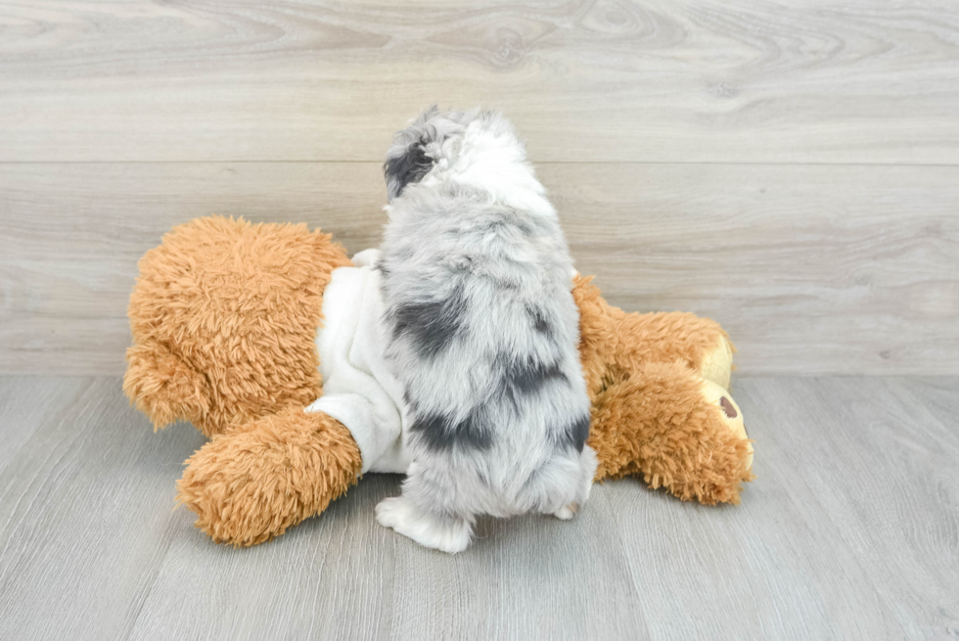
How long is the brown teddy bear located at (309, 456)? Round it. Write numbers in words. -> Forty-seven centimetres
Width across the fluffy puppy located at (479, 334), please. Round it. Write numbers in words. -> Thirteen centimetres
Edge to edge, how wide is the brown teddy bear located at (309, 456)? Round it. Write numbers in words. -> Eighteen centimetres
From the camera, how far is the fluffy puppy located at (479, 334)? Round it. Write numbers in words. -> Sixty-three centimetres
